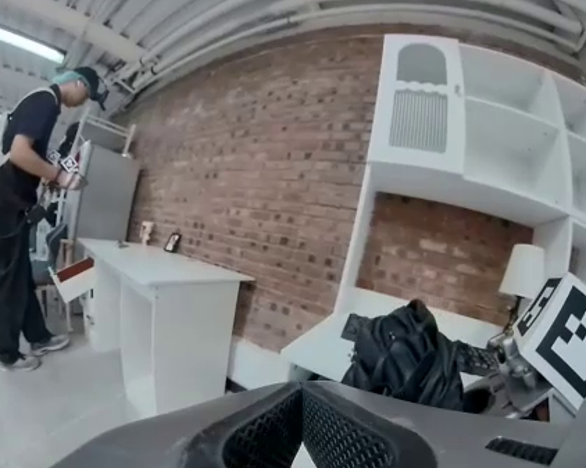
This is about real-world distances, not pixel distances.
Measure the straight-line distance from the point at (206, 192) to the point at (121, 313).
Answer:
0.928 meters.
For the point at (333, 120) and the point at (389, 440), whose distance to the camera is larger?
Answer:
The point at (333, 120).
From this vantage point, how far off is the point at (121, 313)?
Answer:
0.769 meters.
